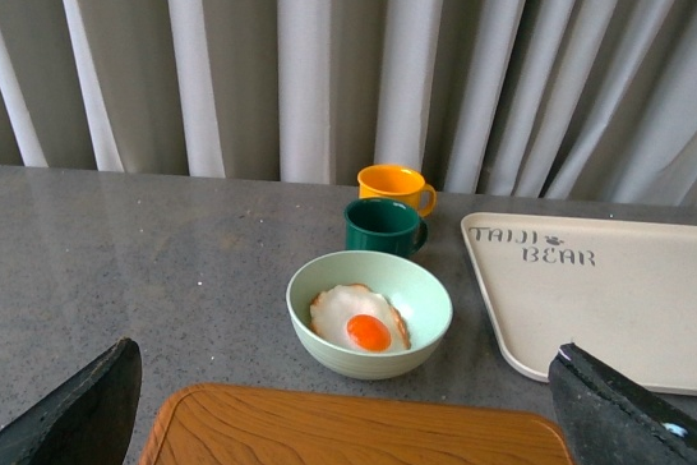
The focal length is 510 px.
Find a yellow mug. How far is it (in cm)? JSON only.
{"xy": [393, 182], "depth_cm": 61.3}
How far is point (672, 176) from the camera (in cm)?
65.8
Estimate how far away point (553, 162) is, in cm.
68.7
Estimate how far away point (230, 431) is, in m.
0.349
